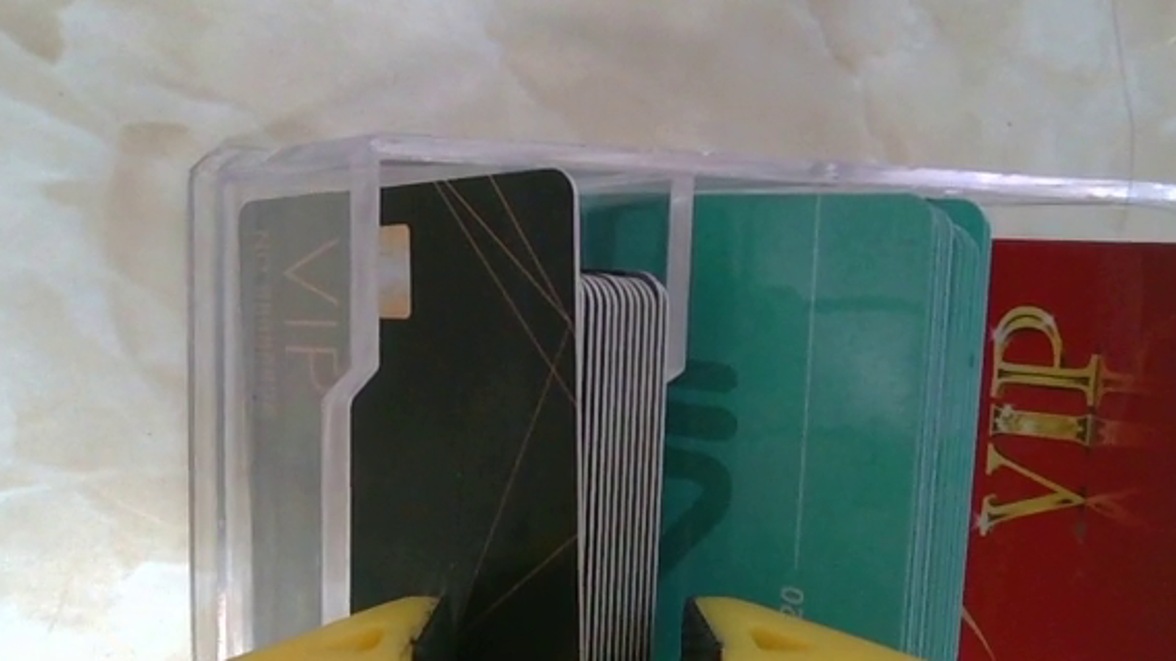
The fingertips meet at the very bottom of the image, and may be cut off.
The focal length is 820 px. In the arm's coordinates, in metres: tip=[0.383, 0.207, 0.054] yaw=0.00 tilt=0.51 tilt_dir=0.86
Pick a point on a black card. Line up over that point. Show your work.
Black card: pixel (473, 448)
Where the gripper would land: (571, 638)
Offset right in the image: about -0.012 m
Offset up in the image: about 0.023 m
Image right, in the arm's axes = (cos(yaw), sin(yaw)) = (cos(0.00), sin(0.00)) = (1.000, 0.000)
Image up, in the arm's axes = (-sin(yaw), cos(yaw)) = (0.000, 1.000)
Move = offset right * image right + offset up * image up = -0.012 * (1.000, 0.000) + 0.023 * (0.000, 1.000) = (-0.012, 0.023) m
Target = tip + move = (0.383, 0.207) + (-0.012, 0.023) = (0.371, 0.230) m
Length of the move = sqrt((-0.012)^2 + 0.023^2) = 0.026 m
Lined up already (within 0.02 m)? 0.026 >= 0.02, so no
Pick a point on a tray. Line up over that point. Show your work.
Tray: pixel (773, 173)
Where the gripper would land: (571, 638)
Offset right in the image: about 0.057 m
Offset up in the image: about 0.060 m
Image right, in the arm's axes = (cos(yaw), sin(yaw)) = (cos(0.00), sin(0.00)) = (1.000, 0.000)
Image up, in the arm's axes = (-sin(yaw), cos(yaw)) = (0.000, 1.000)
Move = offset right * image right + offset up * image up = 0.057 * (1.000, 0.000) + 0.060 * (0.000, 1.000) = (0.057, 0.060) m
Target = tip + move = (0.383, 0.207) + (0.057, 0.060) = (0.440, 0.267) m
Length of the move = sqrt(0.057^2 + 0.060^2) = 0.083 m
Lined up already (within 0.02 m)? 0.083 >= 0.02, so no
